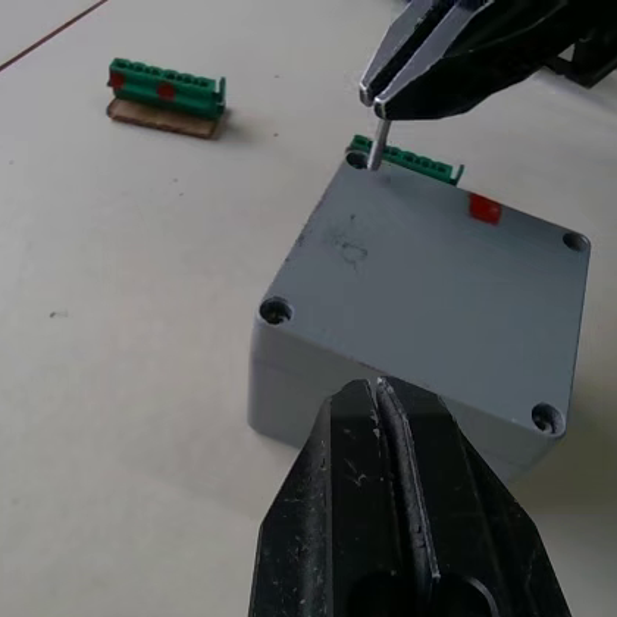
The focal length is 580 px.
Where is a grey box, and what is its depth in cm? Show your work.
Location: (429, 294)
Endpoints: (267, 291), (576, 344)
Span in pixels = √((576 − 267)² + (344 − 291)²) = 314 px
Physical span ≈ 7.5 cm
Depth = focal length × physical span ÷ span in pixels = 580 × 7.5 ÷ 314 = 13.9 cm
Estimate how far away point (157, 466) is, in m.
0.166
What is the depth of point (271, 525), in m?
0.066
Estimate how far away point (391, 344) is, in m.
0.135
